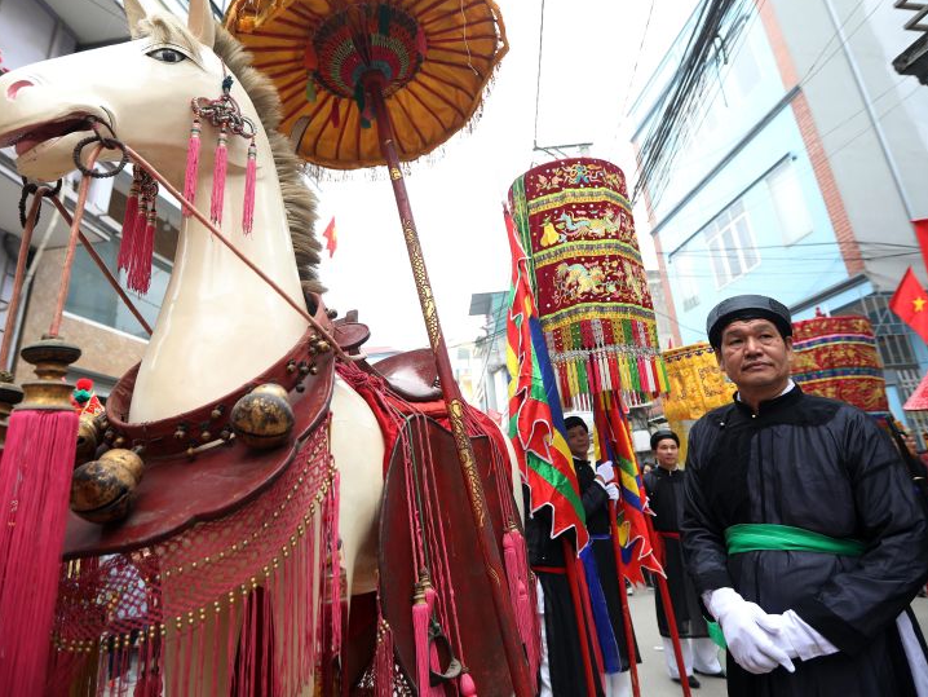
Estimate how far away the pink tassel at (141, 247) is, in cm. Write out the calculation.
Opposite edges: (147, 211), (136, 294)
Real size ~ 25.0 cm
Size in the image = sqrt((147 - 136)**2 + (294 - 211)**2) = 84 px
Focal length ~ 540 px
Distance = focal length * real size / size in the image = 540 * 25.0 / 84 = 160.7 cm
